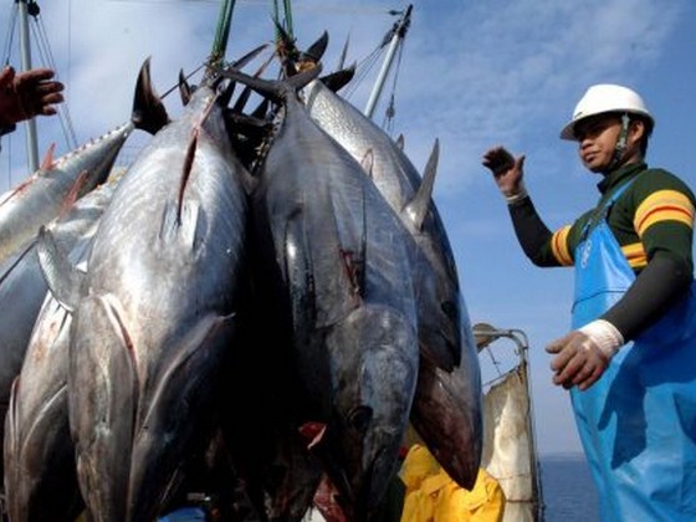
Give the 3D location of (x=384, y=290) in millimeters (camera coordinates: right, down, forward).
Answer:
(87, 69, 1945)

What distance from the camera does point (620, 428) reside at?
2.67m

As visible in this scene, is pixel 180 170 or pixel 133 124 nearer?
pixel 180 170

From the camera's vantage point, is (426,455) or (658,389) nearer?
(658,389)

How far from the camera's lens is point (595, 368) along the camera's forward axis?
2.23 m

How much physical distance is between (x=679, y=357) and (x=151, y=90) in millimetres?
1888

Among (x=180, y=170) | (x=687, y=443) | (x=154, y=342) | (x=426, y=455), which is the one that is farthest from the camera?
(x=426, y=455)

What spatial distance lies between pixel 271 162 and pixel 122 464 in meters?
1.02

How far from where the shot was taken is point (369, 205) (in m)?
2.15

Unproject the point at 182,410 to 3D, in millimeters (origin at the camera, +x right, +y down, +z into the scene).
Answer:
(-349, 315, 1730)

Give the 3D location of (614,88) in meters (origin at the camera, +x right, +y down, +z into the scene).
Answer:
(1.00, -0.65, 3.09)

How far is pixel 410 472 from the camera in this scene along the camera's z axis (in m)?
7.41

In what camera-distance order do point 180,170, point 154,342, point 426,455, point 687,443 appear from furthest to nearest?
point 426,455, point 687,443, point 180,170, point 154,342

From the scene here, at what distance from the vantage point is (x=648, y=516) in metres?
2.58

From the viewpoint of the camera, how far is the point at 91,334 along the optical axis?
177cm

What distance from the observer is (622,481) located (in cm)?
266

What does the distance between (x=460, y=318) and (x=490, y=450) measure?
6982 mm

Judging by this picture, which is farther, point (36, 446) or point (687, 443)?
point (687, 443)

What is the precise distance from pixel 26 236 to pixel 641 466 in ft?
7.03

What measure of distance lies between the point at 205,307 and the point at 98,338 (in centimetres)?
24

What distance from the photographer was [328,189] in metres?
2.19

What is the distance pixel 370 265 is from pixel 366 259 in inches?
0.8

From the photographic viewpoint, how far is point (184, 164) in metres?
2.14
